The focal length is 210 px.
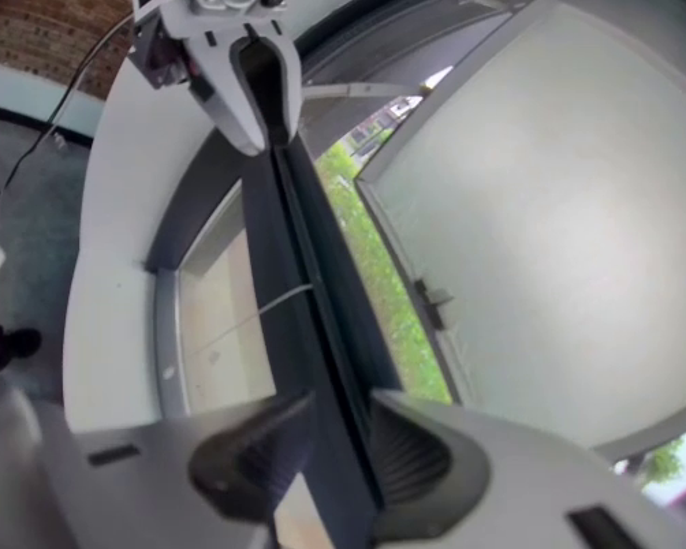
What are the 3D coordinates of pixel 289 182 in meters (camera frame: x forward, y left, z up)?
(0.222, 0.061, 0.106)

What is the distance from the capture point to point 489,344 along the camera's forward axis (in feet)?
1.060

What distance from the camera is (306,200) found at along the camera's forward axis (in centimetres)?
19.8

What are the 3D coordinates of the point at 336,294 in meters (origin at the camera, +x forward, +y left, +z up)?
(0.155, 0.005, -0.015)

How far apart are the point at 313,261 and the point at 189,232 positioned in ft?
1.982

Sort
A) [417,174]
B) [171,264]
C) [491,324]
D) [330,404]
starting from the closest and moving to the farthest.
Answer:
[330,404] → [491,324] → [417,174] → [171,264]

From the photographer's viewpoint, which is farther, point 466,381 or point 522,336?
point 466,381

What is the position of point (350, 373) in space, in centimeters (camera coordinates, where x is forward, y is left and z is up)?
(13.3, -0.6, -6.9)

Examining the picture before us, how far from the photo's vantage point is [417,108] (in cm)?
40.4

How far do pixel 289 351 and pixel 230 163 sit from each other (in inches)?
19.02

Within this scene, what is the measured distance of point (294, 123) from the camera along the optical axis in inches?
6.33

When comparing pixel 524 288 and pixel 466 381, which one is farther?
pixel 466 381

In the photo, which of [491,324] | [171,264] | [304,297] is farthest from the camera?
[171,264]

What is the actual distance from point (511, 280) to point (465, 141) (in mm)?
306

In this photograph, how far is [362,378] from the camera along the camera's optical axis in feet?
0.419

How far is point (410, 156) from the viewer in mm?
480

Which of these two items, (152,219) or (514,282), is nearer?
(514,282)

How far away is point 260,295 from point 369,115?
558mm

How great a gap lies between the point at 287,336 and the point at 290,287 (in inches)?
1.73

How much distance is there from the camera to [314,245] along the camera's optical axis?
18.0 centimetres

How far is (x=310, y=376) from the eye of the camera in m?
0.147

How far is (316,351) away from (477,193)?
0.419 meters

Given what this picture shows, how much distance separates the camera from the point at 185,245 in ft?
1.909
